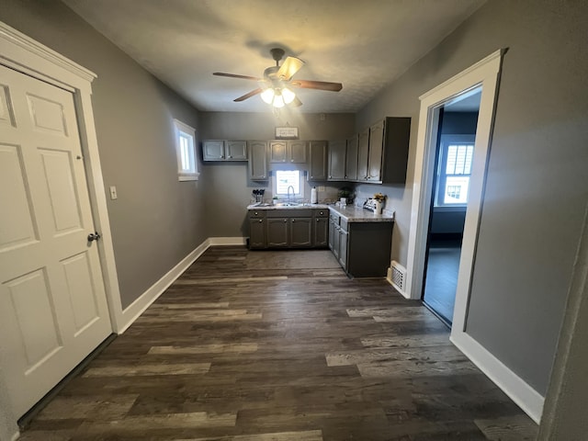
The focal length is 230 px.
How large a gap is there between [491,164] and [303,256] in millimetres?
3059

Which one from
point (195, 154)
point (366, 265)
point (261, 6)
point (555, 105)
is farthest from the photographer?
point (195, 154)

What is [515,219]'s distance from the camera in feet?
4.98

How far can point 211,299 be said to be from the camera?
2.81 m

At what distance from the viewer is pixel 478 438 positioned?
52.0 inches

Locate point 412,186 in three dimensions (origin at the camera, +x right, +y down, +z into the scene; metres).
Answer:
(1.38, -0.40, 2.70)

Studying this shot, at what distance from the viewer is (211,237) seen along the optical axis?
5.01 m

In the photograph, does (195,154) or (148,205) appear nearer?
(148,205)

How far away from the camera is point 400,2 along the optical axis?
1.68 meters

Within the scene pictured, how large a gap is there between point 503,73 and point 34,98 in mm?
3114

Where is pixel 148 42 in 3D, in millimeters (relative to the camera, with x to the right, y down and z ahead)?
(-1371, -1674, 2193)

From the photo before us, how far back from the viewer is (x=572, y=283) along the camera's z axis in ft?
1.56

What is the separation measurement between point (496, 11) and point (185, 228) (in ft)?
13.8

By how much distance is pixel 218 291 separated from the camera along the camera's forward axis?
2.99 meters

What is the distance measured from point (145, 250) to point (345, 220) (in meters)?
2.57

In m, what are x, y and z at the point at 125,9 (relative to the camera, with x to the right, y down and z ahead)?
(-1.28, -1.60, 1.77)

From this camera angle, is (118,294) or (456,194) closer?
(118,294)

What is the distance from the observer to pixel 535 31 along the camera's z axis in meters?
1.38

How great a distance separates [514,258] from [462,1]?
1839mm

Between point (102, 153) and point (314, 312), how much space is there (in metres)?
2.53

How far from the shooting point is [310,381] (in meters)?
1.68

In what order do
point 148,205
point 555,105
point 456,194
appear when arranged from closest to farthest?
point 555,105, point 148,205, point 456,194

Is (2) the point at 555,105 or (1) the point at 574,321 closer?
(1) the point at 574,321
